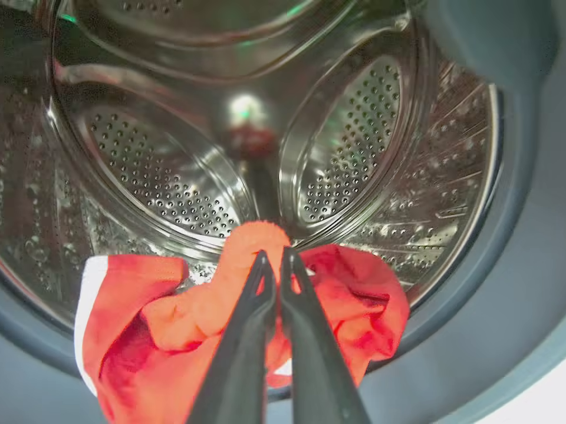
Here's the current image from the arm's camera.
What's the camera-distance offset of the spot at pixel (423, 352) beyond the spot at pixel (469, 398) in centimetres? My estimate is 3.3 cm.
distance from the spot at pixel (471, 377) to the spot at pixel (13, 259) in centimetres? The distance is about 31.0 cm.
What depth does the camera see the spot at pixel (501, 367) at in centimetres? Around 13.2 cm.
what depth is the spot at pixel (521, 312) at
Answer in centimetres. It's roughly 12.7 cm from the lens.
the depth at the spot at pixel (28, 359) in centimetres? It's about 17.9 cm away.
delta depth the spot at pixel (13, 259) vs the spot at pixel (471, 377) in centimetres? Roughly 6.2 cm.
